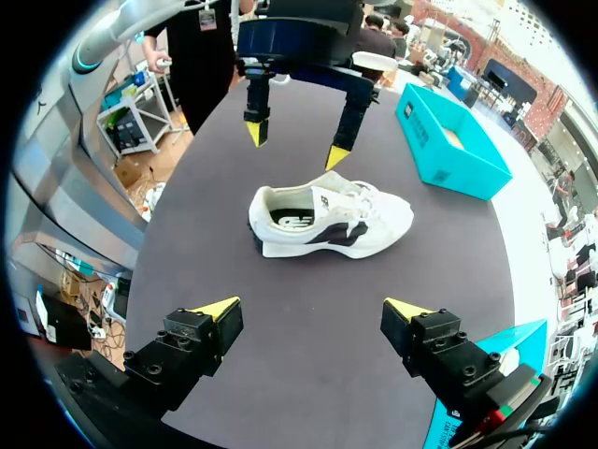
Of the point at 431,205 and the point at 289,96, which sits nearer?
the point at 431,205

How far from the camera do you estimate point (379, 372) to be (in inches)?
10.03

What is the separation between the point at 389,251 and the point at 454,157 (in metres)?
0.275

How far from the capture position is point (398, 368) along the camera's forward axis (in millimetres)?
258

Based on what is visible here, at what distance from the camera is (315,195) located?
0.265m

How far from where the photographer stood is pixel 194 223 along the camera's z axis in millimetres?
345

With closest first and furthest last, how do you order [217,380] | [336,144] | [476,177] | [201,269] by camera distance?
[336,144], [217,380], [201,269], [476,177]

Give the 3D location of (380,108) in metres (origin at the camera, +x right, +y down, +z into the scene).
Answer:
(0.252, -0.453, 0.600)

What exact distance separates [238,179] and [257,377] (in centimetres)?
38.7

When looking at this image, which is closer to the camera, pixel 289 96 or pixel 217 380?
pixel 217 380

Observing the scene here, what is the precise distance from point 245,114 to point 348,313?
321 millimetres

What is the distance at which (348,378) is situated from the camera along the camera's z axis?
0.250 meters

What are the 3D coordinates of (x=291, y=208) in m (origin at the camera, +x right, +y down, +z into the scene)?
(-0.036, -0.036, 0.323)

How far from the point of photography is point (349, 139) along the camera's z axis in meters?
0.177

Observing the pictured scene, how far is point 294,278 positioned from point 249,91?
0.913 ft

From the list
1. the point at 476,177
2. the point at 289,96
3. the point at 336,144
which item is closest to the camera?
the point at 336,144

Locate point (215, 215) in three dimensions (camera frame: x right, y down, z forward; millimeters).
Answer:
(-193, -28, 356)

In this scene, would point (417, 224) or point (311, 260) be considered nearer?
point (311, 260)

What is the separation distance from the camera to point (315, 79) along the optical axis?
135 millimetres

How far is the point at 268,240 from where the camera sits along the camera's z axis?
0.289m

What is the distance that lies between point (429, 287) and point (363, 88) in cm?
35.6

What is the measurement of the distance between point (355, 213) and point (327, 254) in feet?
0.320

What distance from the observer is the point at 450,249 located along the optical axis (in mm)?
367
